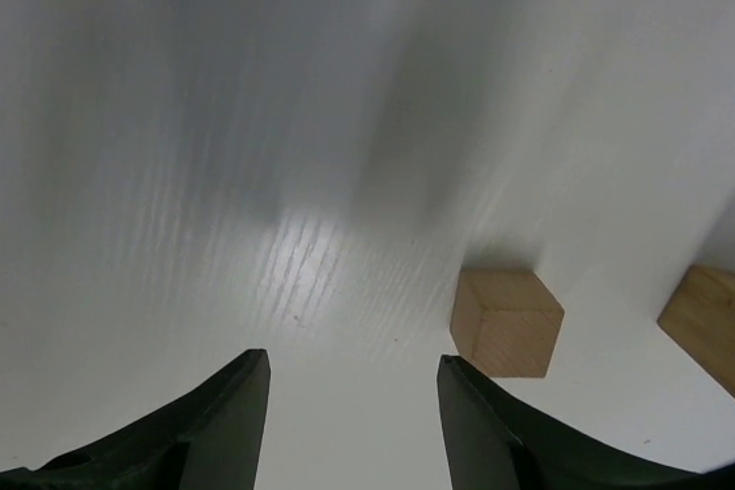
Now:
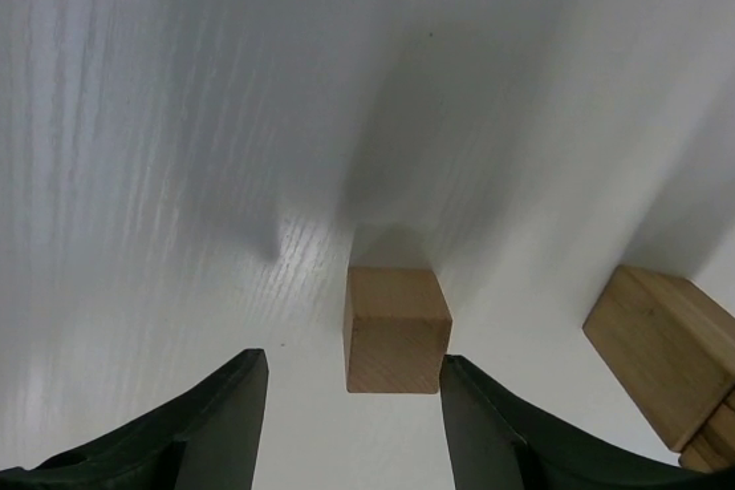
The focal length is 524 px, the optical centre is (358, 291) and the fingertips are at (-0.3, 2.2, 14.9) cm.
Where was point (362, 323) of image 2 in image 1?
[490, 314]
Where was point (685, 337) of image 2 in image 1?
out of view
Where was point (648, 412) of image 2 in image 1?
[731, 388]
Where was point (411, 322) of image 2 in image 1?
[531, 312]
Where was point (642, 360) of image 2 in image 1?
[724, 345]
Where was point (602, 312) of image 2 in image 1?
[678, 307]
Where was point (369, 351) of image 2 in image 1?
[492, 338]
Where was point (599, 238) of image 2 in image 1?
[676, 242]
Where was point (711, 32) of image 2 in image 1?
out of view
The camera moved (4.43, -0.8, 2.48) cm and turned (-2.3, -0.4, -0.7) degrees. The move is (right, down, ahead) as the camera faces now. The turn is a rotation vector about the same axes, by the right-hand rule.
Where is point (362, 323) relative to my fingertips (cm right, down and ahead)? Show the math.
Same point in image 1: (490, 314)
Lens distortion: small
With the camera's turn undone = (490, 314) rotated by (2.3, 0.4, 0.7) degrees = (494, 295)
Parallax in x = 494 - 362 = 132 px
Pixels from centre = 494 - 358 = 136 px
Depth = (focal length × move right - pixels from centre × move ahead) / parallax = (524 × 4.43 - 136 × 2.48) / 132 = (2321.32 - 337.28) / 132 = 1984.04 / 132 = 15.0 cm
Right of the camera = (x - centre x) × depth / focal length = (362 - 358) × 15.0 / 524 = 0.1 cm
Down from the camera = (y - centre y) × depth / focal length = (323 - 291) × 15.0 / 524 = 0.9 cm
From the fingertips = (right, down, depth) - fingertips = (0.1, 0.9, 15.0) - (-0.3, 2.2, 14.9) = (0.4, -1.3, 0.1) cm
Between the fingers? maybe
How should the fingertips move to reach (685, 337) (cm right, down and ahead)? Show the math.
Same point in image 1: out of view, so can't triangulate
Depth ≈ 14.7 cm
Right of the camera = (x - centre x) × depth / focal length = (685 - 358) × 14.7 / 524 = 9.2 cm
Down from the camera = (y - centre y) × depth / focal length = (337 - 291) × 14.7 / 524 = 1.3 cm
From the fingertips = (right, down, depth) - fingertips = (9.2, 1.3, 14.7) - (-0.3, 2.2, 14.9) = (9.5, -0.9, -0.2) cm
Between the fingers? no
